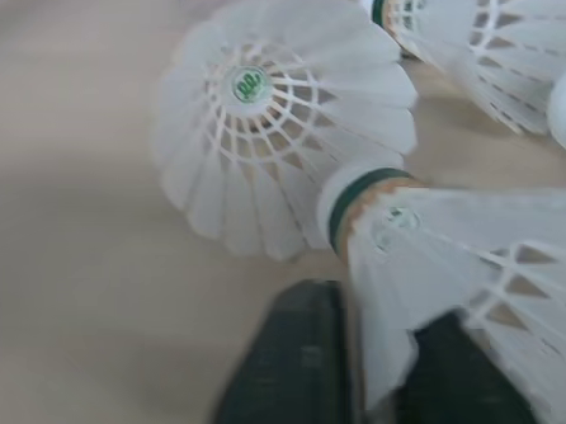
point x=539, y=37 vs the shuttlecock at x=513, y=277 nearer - The shuttlecock at x=513, y=277
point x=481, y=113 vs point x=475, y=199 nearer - Point x=475, y=199
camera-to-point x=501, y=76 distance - 6 inches
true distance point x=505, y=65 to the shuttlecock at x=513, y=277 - 4 inches
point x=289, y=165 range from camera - 5 inches
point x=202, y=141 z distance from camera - 5 inches
